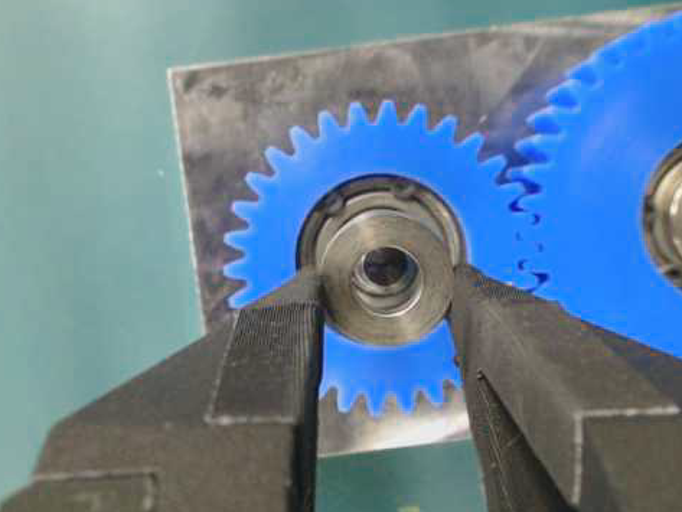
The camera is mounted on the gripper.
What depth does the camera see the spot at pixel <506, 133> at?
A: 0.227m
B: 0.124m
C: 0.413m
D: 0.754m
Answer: A
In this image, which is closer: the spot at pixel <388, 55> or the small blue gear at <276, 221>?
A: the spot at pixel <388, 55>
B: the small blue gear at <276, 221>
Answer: B
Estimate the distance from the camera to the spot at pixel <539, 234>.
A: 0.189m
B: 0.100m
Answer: A
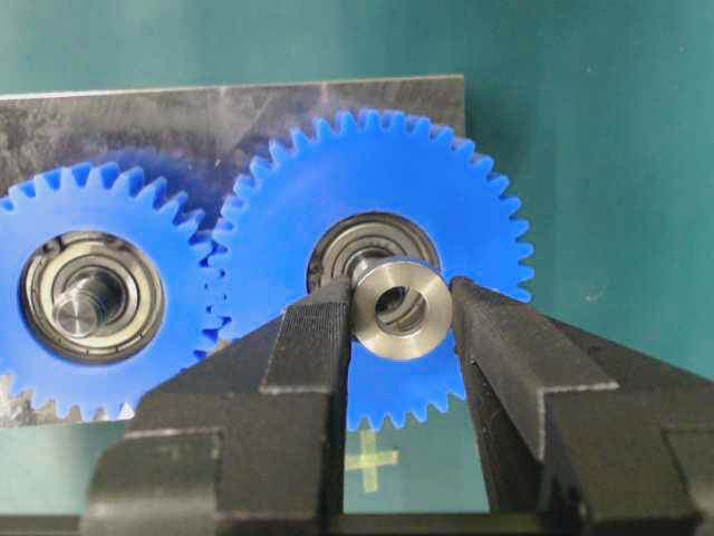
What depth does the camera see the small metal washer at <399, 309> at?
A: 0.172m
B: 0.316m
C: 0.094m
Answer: A
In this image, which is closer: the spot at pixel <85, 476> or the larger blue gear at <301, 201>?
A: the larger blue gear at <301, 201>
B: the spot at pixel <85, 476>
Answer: A
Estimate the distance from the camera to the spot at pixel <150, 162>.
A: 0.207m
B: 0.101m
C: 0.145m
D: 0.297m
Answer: A
